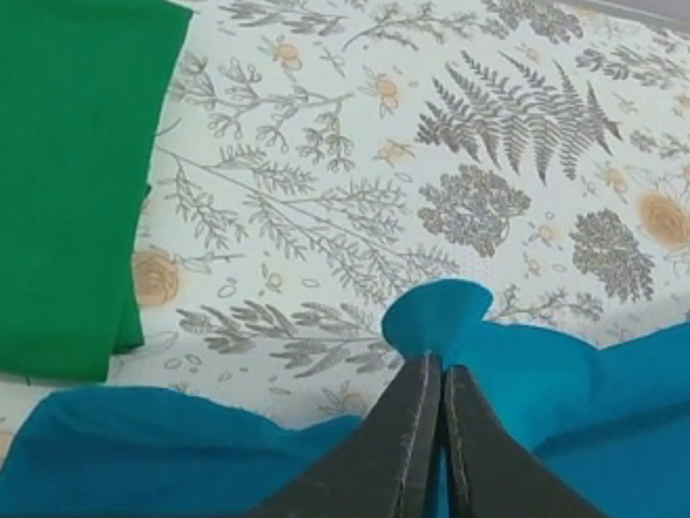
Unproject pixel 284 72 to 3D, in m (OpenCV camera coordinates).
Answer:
(-0.031, -0.099, 0.447)

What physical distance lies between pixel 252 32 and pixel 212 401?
21.2 centimetres

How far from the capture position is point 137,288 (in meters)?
0.356

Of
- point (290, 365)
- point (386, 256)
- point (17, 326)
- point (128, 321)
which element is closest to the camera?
point (17, 326)

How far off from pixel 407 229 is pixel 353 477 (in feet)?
1.099

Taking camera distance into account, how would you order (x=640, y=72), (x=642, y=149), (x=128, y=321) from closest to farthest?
(x=128, y=321) → (x=642, y=149) → (x=640, y=72)

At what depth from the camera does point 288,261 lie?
388 mm

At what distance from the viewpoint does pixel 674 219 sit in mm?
501

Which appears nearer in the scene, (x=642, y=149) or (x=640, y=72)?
(x=642, y=149)

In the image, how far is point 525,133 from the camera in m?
0.491

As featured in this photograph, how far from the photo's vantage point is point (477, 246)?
432mm

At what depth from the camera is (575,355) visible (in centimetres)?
39.6

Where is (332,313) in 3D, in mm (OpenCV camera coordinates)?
(-5, 25, 381)

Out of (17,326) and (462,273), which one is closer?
(17,326)

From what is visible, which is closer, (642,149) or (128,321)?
(128,321)

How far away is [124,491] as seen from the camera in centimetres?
32.1

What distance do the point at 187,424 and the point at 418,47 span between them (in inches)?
10.76

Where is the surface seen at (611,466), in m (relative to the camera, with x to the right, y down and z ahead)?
(0.130, 0.102, 0.389)

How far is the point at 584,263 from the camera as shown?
0.454 metres

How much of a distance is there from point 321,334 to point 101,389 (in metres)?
0.097

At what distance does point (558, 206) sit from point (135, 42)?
0.795 feet

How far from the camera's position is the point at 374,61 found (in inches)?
18.73

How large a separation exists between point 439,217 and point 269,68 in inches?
4.70
